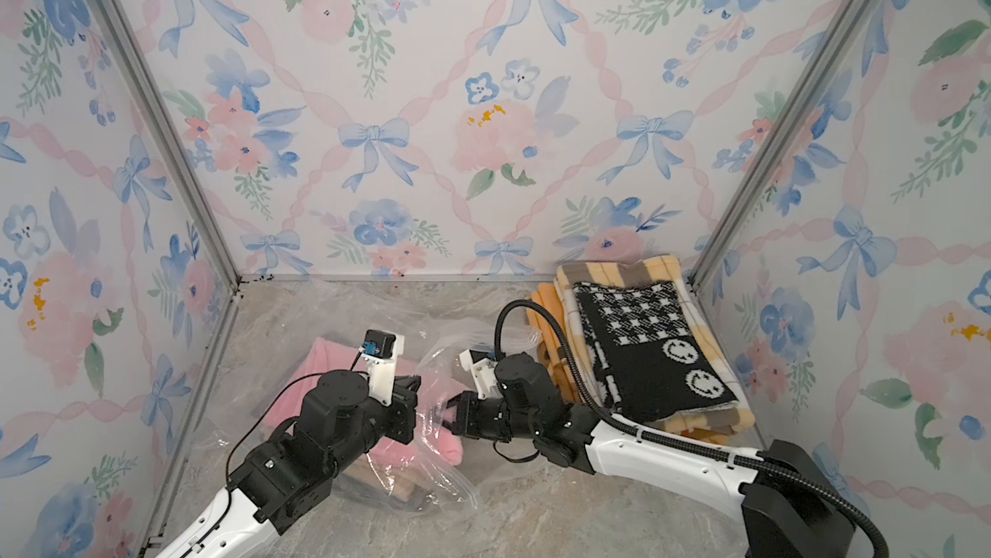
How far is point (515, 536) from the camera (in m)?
0.847
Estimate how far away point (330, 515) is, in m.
0.870
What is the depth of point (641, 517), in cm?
87.2
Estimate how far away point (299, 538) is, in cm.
84.4
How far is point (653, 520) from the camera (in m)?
0.865
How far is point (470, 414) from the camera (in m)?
0.715
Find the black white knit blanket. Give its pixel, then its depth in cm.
(605, 308), 100.9 cm
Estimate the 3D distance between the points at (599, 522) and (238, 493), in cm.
64.1
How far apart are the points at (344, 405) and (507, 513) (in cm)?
49.7
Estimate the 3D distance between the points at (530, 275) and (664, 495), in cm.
61.5
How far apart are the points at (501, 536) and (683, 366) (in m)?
0.457
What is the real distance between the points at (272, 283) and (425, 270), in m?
0.392
